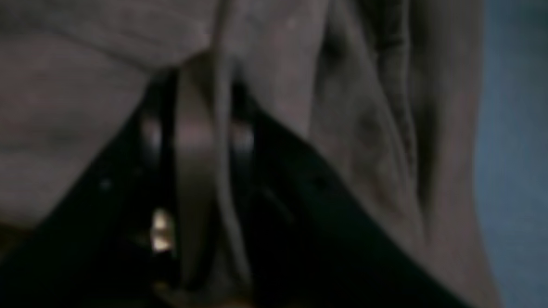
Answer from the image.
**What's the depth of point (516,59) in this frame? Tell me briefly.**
About 0.157 metres from the camera.

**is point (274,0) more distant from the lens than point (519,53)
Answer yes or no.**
no

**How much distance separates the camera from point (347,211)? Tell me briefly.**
I'd say 0.077 metres.

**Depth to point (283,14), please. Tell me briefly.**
Depth: 0.134 metres.

